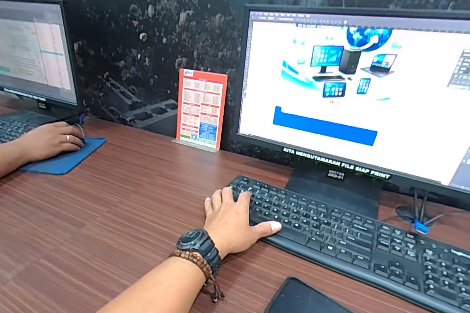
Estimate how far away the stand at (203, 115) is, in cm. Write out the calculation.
Opposite edges: (204, 71), (195, 148)
Real span ≈ 22.4 cm
Span in pixels = sqrt((204 - 195)^2 + (148 - 71)^2) = 78 px
Focal length ≈ 260 px
Depth = focal length * real span / span in pixels = 260 * 22.4 / 78 = 74.7 cm
